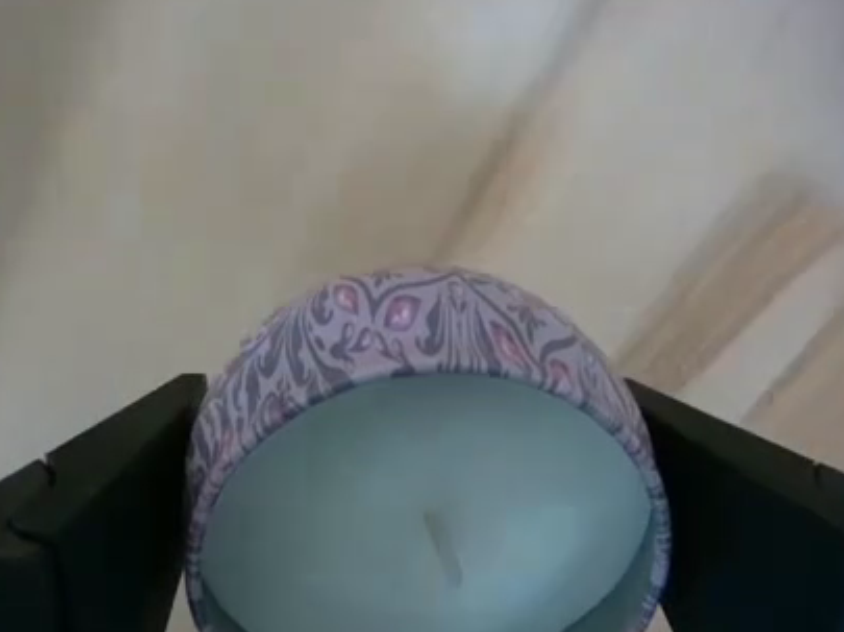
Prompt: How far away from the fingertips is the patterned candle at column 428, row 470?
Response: 1.1 inches

